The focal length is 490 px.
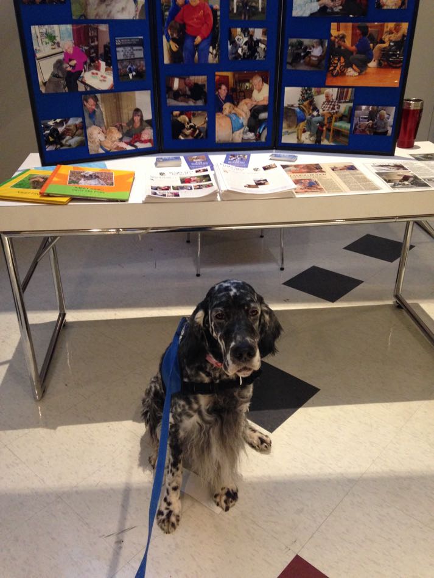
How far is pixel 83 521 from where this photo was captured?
146 centimetres

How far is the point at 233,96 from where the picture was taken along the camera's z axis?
2.05 metres

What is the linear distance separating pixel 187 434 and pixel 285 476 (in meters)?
0.37

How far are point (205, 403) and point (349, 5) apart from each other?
1.56m

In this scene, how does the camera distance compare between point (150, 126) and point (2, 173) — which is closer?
point (150, 126)

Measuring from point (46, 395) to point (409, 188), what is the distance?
1577 millimetres

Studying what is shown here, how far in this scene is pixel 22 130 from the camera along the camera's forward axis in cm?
315

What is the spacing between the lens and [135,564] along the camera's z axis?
52.6 inches

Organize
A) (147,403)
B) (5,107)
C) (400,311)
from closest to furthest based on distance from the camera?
(147,403), (400,311), (5,107)

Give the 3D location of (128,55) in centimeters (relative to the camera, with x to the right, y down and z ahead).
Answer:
(-34, -89, 188)

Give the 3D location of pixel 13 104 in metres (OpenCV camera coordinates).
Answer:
(-1.27, -1.15, 3.07)

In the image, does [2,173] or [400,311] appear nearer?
[400,311]

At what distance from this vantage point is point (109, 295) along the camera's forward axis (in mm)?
2656

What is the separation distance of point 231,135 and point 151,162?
38 cm

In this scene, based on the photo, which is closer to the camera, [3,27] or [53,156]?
[53,156]

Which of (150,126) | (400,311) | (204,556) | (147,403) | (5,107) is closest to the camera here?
(204,556)

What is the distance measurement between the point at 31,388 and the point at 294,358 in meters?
1.11

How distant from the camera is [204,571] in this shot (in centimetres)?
133

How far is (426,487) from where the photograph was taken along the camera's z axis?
1557 millimetres

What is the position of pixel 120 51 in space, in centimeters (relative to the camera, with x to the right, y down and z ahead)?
(-37, -90, 186)

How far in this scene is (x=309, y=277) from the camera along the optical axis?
2.81 meters

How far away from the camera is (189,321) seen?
4.66 feet

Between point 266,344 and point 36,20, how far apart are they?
4.46ft
